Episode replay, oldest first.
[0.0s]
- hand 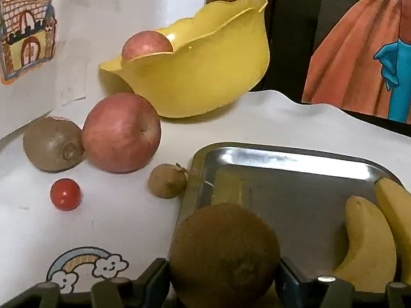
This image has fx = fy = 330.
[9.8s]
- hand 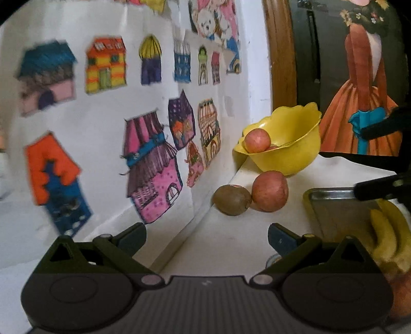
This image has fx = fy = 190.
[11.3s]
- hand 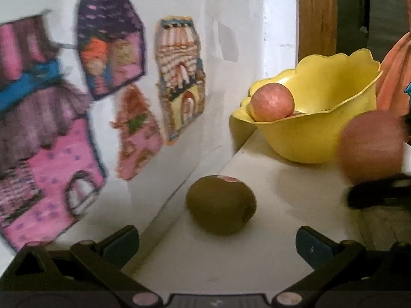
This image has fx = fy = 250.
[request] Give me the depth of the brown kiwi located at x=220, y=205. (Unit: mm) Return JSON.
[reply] {"answer_mm": 205}
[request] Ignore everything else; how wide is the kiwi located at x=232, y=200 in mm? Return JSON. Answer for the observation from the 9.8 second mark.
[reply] {"answer_mm": 59}
